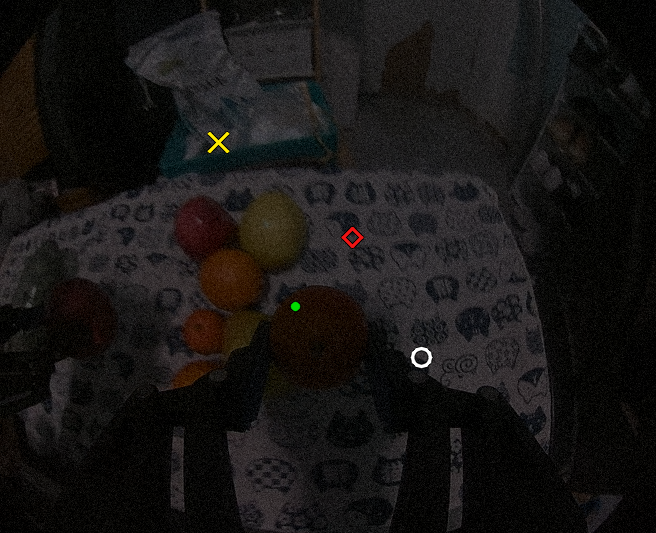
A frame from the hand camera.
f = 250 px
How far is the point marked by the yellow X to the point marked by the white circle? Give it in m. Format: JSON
{"value_m": 0.506}

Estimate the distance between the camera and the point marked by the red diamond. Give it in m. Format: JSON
{"value_m": 0.294}

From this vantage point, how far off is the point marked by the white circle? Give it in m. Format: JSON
{"value_m": 0.219}

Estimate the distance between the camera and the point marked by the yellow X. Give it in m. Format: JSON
{"value_m": 0.444}

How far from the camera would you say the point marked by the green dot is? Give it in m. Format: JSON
{"value_m": 0.099}

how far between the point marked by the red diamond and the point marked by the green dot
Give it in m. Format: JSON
{"value_m": 0.207}

